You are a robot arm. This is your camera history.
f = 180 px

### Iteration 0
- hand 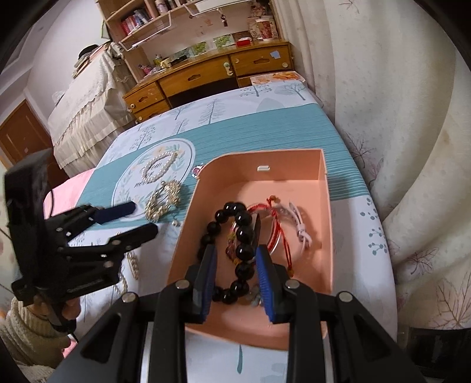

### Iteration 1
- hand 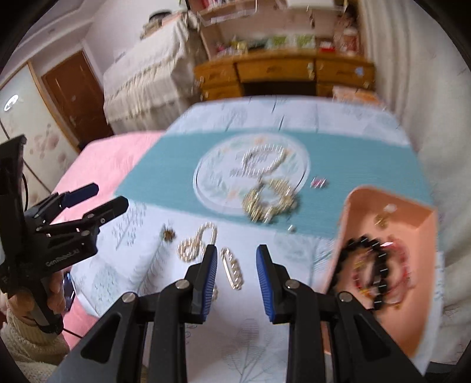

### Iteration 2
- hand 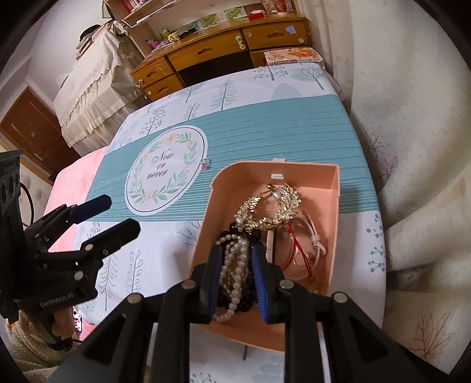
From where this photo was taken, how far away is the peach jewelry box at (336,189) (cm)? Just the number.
15.7
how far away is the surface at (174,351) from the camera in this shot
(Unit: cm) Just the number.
4.0
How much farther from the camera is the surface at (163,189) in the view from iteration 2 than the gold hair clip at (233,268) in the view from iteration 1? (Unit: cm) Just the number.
8.4
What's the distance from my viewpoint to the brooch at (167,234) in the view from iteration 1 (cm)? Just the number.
25.7
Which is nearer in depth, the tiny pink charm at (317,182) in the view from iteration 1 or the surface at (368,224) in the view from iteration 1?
surface at (368,224) in the view from iteration 1
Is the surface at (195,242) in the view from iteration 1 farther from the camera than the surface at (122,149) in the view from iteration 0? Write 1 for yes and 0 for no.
0
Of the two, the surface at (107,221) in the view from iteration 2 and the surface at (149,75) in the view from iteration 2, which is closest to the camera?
surface at (107,221) in the view from iteration 2
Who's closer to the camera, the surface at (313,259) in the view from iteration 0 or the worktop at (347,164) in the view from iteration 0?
surface at (313,259) in the view from iteration 0
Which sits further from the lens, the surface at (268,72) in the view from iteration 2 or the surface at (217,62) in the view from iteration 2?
surface at (217,62) in the view from iteration 2
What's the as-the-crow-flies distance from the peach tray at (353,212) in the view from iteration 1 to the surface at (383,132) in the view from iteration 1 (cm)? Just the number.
26.1
